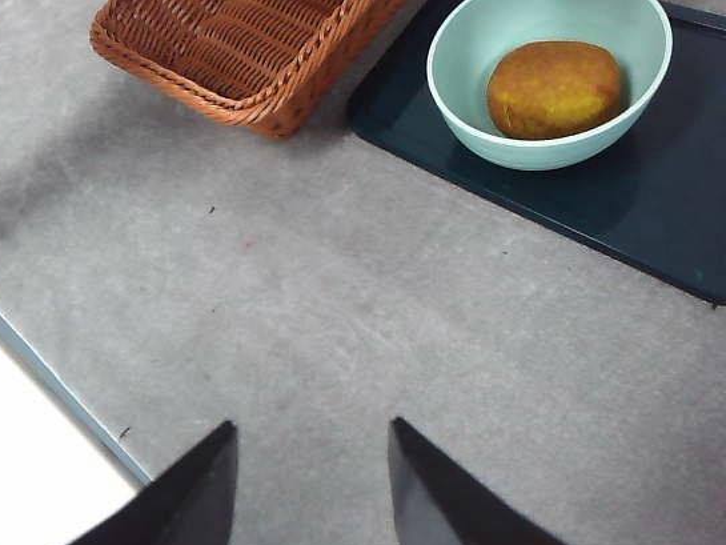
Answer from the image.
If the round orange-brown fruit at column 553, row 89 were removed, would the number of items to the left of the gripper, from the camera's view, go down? no
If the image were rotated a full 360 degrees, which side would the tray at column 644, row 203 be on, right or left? right
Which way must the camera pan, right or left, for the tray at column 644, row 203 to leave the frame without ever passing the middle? left
